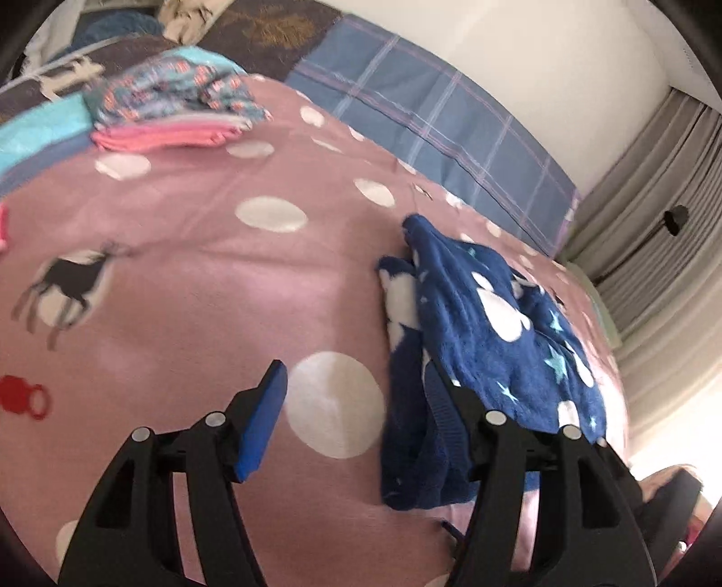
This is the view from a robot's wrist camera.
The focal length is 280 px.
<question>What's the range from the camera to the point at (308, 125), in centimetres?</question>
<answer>53.6 cm</answer>
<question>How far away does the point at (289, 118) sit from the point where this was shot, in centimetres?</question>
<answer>50.3 cm</answer>
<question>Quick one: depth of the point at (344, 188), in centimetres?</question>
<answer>35.7 cm</answer>
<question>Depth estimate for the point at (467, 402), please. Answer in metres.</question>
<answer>0.084 m</answer>
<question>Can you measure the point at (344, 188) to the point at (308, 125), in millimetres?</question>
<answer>310 mm</answer>
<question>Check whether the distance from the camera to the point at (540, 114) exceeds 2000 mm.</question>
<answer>no</answer>
